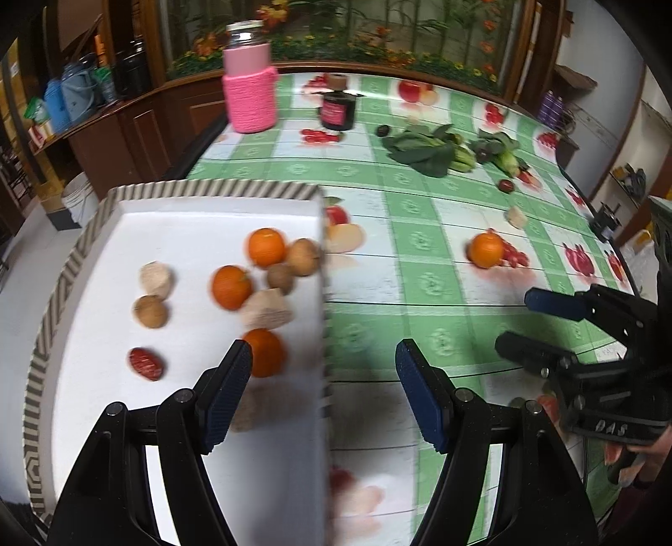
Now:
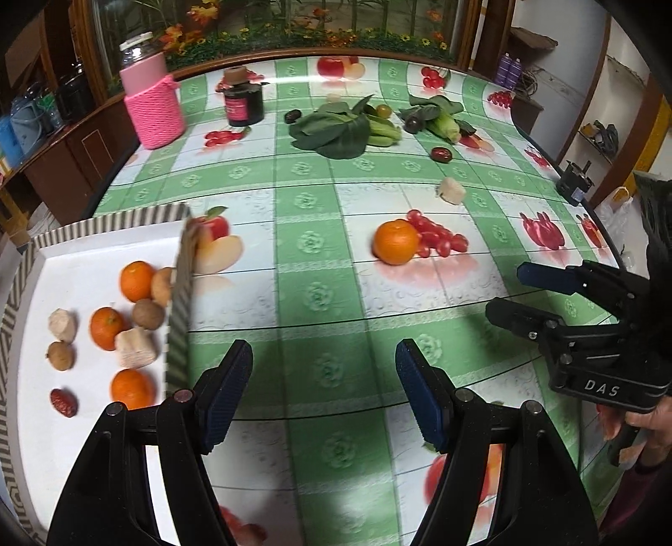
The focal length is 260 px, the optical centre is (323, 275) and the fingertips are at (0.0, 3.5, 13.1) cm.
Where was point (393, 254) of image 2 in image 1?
[487, 258]
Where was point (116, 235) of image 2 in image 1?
[230, 202]
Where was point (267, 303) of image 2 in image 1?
[392, 284]
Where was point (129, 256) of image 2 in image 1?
[249, 224]
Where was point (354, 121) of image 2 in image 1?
[443, 146]
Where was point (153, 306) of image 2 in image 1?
[289, 272]
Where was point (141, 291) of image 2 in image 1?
[276, 256]
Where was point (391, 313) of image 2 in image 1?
[483, 304]
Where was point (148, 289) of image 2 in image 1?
[282, 256]
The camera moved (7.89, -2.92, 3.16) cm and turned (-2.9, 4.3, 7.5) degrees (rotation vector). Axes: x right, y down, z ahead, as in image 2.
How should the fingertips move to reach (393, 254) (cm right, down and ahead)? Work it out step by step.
In image 1: (487, 258)
Lens distortion: too large to triangulate
Estimated depth ≈ 17.9 cm
Right of the camera = (x - centre x) × depth / focal length = (393 - 323) × 17.9 / 260 = 4.8 cm
Down from the camera = (y - centre y) × depth / focal length = (254 - 275) × 17.9 / 260 = -1.4 cm
From the fingertips = (right, down, depth) - fingertips = (4.8, -1.4, 17.9) - (0.0, 3.5, 13.1) = (4.8, -4.9, 4.8) cm
Between the fingers? no
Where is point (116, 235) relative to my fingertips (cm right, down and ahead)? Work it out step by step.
In image 1: (230, 202)
Lens distortion: too large to triangulate
Estimated depth ≈ 17.8 cm
Right of the camera ≈ -18.9 cm
Down from the camera ≈ -3.6 cm
From the fingertips = (right, down, depth) - fingertips = (-18.9, -3.6, 17.8) - (0.0, 3.5, 13.1) = (-18.9, -7.1, 4.7) cm
Between the fingers? no
